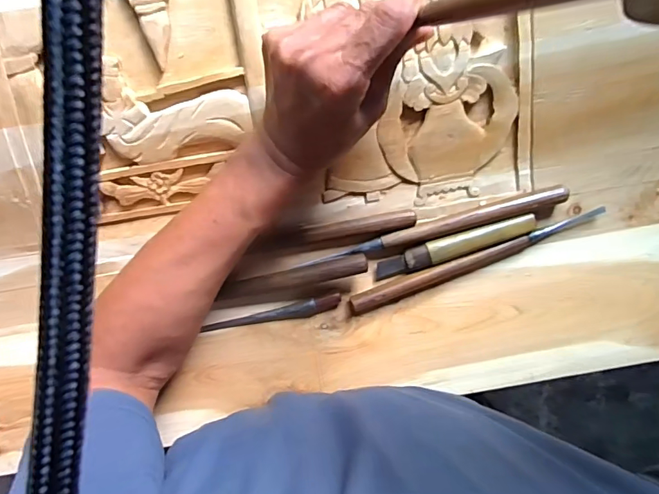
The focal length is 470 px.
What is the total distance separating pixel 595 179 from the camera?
1.478 feet

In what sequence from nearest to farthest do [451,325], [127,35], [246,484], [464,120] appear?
[246,484] < [127,35] < [464,120] < [451,325]

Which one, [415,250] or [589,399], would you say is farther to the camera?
[589,399]

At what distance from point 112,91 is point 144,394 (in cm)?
24.0

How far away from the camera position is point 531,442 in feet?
1.102

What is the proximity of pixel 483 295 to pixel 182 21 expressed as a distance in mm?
352

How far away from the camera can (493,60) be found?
1.304ft

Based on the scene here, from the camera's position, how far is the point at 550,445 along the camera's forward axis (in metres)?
0.339

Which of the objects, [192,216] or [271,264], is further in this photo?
[271,264]

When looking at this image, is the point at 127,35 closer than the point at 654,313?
Yes

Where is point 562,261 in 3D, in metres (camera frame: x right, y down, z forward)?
(0.217, 0.014, 0.460)

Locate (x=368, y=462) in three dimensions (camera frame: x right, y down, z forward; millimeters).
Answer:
(23, 133, 290)

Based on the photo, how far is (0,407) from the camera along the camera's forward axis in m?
0.413

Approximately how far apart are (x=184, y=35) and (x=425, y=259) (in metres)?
0.276

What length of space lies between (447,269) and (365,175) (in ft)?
0.376

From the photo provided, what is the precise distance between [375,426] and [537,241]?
0.236 metres

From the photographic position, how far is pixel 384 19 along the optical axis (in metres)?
0.279

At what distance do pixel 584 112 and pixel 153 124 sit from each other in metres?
0.363

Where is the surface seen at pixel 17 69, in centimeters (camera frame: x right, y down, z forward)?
(-23.8, -13.5, 34.2)

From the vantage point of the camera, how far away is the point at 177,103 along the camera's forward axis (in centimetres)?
37.3

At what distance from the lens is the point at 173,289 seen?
34.3 cm

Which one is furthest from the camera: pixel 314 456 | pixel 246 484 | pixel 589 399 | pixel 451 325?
pixel 589 399

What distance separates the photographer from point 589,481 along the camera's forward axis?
11.59 inches
